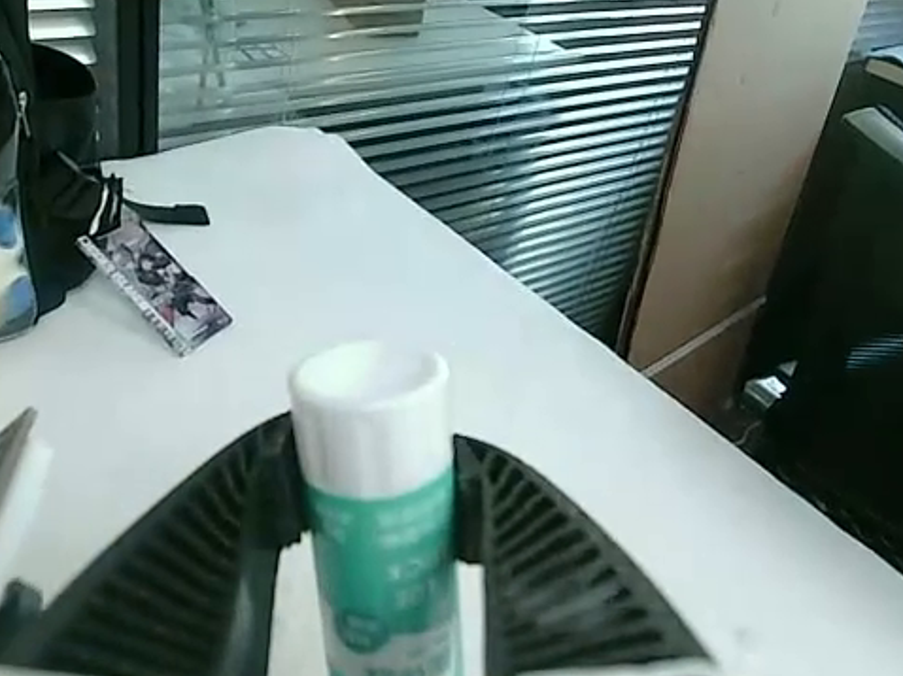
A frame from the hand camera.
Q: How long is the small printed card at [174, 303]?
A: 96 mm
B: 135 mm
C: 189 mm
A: A
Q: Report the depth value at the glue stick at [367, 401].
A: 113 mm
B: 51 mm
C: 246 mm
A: A
